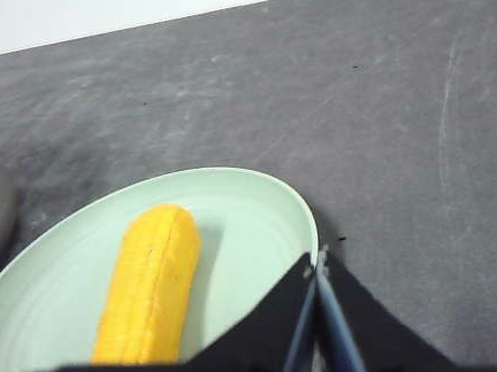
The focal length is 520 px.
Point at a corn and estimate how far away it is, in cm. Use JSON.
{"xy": [143, 318], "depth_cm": 24.2}
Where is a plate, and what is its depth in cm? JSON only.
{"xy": [33, 322], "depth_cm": 30.5}
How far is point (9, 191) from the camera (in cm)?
37.1
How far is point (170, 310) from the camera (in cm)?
26.1
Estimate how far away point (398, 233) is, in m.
0.31
